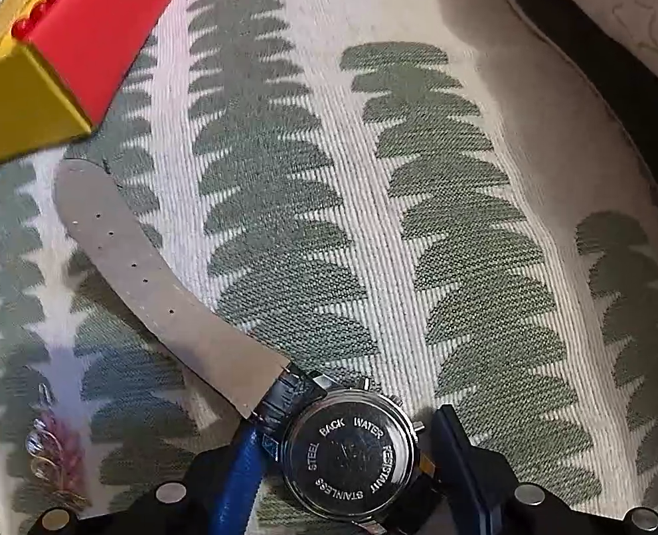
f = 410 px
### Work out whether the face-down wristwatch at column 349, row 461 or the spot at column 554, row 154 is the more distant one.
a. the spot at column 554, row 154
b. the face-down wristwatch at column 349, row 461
a

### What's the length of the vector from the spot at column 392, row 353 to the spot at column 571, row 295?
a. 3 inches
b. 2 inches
a

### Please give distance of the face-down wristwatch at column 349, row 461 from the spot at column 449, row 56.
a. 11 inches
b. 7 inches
b

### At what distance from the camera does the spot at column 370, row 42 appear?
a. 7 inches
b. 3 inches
a

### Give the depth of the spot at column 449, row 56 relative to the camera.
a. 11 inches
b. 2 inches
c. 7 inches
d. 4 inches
c

